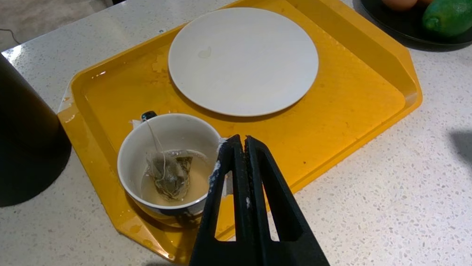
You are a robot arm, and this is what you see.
[request] Would the yellow tray @ [363, 94] be cut away before the middle if you cropped the photo bit by bit from its left side?
1: yes 2: no
[reply] 2
[request] To slide the yellow tray @ [363, 94] toward the centre of the photo, which side of it should you push on, left or right?
1: left 2: right
[reply] 2
